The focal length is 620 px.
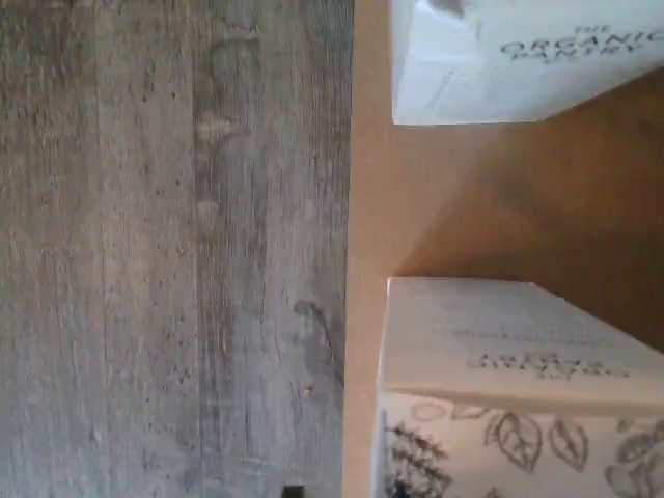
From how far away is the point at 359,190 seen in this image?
28.7cm

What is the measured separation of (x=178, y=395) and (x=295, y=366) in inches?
2.84

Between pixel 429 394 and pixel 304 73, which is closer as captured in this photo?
pixel 429 394

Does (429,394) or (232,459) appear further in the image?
(232,459)

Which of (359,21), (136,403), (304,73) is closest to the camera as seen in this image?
(359,21)

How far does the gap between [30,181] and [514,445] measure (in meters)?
0.344

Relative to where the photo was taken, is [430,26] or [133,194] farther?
[133,194]

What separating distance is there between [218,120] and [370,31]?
0.117 metres

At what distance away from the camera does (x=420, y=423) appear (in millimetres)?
106

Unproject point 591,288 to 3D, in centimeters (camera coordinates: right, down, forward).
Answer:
(11.3, 1.3, 28.3)

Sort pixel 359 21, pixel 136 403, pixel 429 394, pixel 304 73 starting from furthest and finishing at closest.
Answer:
pixel 136 403 > pixel 304 73 > pixel 359 21 > pixel 429 394

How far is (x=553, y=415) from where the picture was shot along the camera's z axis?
0.102 m

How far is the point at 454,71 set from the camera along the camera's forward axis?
0.476 feet

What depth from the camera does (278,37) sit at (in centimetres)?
35.1

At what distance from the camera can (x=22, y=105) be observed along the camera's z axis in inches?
14.22

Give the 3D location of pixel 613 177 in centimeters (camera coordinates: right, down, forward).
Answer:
(12.0, -3.6, 27.7)

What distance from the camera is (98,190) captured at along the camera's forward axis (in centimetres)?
36.4

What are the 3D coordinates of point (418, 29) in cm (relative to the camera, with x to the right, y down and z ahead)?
(1.4, -4.3, 11.7)

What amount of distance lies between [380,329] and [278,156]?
0.413ft

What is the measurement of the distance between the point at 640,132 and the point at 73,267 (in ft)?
1.015

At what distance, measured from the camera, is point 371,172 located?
0.939 ft

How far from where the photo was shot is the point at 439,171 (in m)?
0.284

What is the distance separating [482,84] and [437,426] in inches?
3.77
